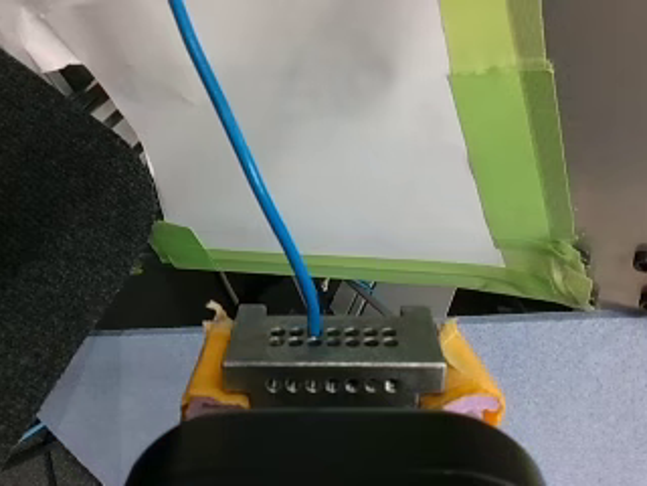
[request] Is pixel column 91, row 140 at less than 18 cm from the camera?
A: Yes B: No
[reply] B: No
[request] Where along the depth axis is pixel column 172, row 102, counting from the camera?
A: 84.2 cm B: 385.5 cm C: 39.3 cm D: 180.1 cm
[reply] C: 39.3 cm
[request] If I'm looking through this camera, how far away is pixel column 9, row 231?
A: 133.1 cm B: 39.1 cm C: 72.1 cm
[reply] B: 39.1 cm
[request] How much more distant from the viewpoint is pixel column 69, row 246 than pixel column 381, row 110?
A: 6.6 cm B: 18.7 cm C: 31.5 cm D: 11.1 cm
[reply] D: 11.1 cm
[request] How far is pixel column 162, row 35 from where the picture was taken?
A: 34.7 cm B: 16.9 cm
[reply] A: 34.7 cm
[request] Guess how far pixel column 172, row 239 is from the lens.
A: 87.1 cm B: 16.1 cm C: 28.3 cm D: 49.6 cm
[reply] D: 49.6 cm
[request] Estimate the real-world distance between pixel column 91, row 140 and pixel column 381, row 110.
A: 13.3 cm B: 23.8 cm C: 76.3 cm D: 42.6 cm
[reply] B: 23.8 cm
